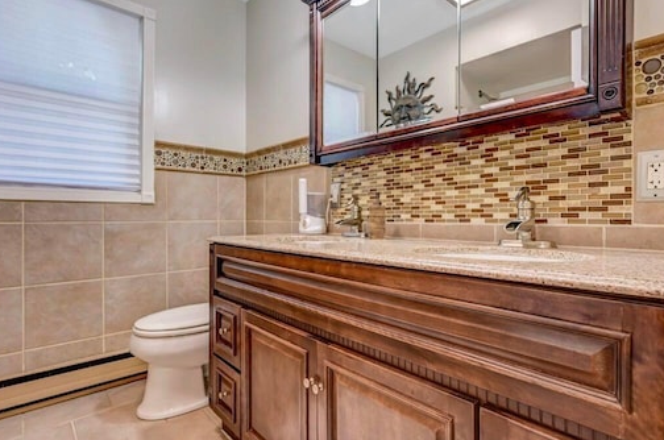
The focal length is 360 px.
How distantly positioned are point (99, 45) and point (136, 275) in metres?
1.28

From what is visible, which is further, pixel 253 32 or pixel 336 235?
pixel 253 32

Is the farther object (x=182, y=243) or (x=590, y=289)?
(x=182, y=243)

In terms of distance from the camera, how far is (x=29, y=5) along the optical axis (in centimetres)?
186

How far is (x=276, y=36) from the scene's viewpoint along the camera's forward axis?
2227mm

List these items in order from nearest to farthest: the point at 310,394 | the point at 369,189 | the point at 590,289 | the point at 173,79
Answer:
1. the point at 590,289
2. the point at 310,394
3. the point at 369,189
4. the point at 173,79

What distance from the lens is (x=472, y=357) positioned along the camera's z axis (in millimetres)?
635

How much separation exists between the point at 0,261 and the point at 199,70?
1450mm

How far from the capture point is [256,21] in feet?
7.95

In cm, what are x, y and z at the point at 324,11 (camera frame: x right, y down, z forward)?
(-3, -101, 172)

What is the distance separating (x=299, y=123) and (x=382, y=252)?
133 cm

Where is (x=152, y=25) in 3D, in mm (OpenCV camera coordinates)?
(-1034, -1136, 2159)

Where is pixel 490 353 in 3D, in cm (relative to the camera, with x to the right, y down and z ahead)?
(28, 24, 61)

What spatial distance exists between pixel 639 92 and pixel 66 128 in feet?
7.97

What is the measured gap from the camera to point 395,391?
78 centimetres

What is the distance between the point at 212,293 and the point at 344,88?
109cm

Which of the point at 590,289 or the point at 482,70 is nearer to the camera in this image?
the point at 590,289

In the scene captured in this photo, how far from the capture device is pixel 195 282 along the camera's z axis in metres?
2.36

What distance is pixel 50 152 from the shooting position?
6.31ft

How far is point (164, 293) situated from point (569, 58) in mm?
2291

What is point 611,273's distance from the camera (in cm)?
53

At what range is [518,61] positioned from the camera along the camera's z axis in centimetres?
103

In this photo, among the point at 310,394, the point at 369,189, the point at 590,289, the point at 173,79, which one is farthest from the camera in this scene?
the point at 173,79
